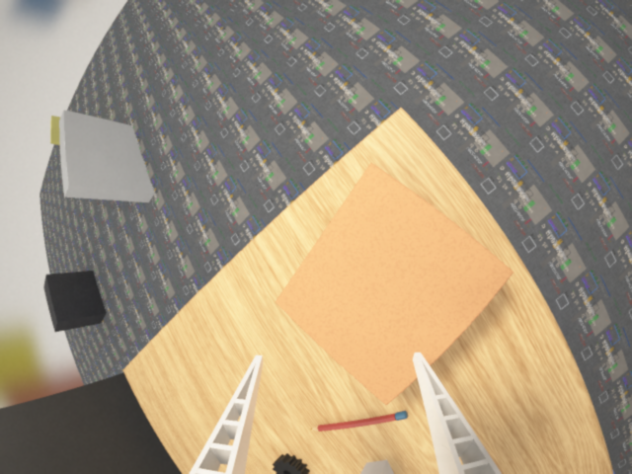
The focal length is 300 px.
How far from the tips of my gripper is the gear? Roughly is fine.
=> 24 cm
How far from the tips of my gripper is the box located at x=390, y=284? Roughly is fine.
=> 6 cm
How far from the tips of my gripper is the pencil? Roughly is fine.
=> 15 cm
